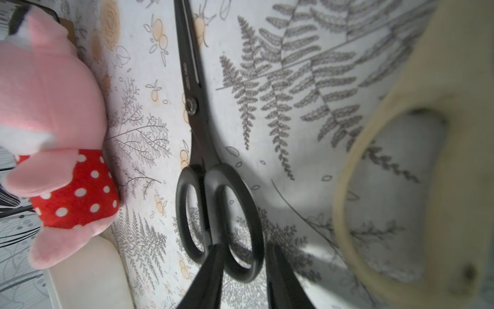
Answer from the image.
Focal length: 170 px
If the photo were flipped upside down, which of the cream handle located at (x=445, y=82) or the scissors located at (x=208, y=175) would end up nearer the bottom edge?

the cream handle

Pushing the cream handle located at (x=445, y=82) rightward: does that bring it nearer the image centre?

no

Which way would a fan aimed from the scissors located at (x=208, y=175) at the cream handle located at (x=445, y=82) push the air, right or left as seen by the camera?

right

